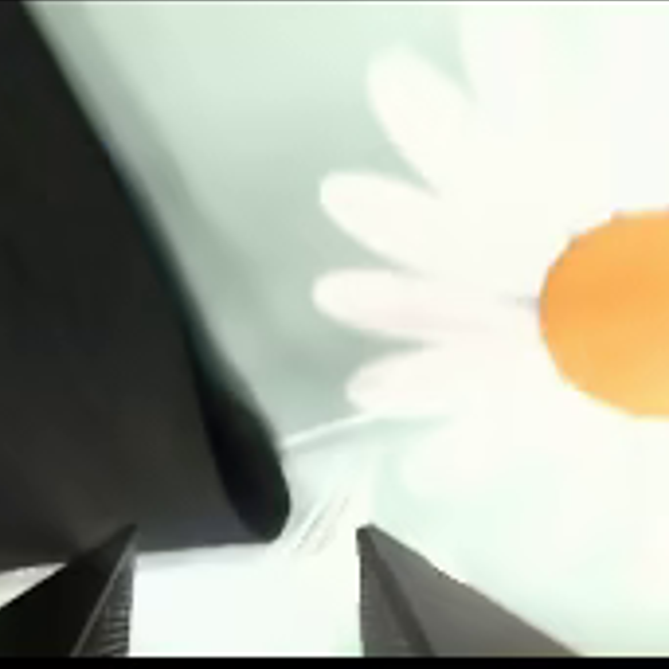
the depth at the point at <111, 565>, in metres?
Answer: 0.162 metres
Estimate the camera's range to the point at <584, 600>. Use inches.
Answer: 8.1 inches
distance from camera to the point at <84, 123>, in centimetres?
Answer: 18.4 centimetres
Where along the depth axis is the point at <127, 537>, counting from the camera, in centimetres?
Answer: 18.0 centimetres
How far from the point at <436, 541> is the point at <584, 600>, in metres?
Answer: 0.034 metres
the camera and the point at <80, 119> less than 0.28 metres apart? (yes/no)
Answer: Yes
